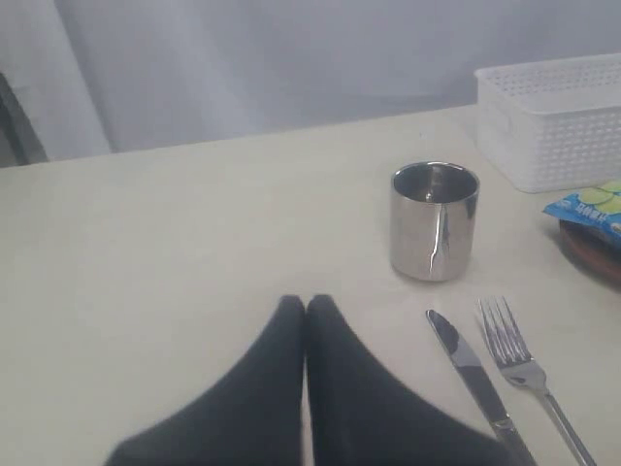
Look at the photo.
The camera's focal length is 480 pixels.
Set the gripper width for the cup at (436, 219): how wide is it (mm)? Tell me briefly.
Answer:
To grasp the cup at (436, 219), the gripper must open about 61 millimeters.
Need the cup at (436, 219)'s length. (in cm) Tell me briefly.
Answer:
Lengthwise, the cup at (436, 219) comes in at around 9.5 centimeters.
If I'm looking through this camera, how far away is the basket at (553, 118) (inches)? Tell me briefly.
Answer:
The distance between the lens and the basket at (553, 118) is 16.7 inches.
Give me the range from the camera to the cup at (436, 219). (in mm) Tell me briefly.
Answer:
Looking through the camera, the cup at (436, 219) is about 342 millimeters away.
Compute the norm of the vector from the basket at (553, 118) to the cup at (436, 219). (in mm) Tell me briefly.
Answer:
The 3D distance between the basket at (553, 118) and the cup at (436, 219) comes to 174 millimeters.
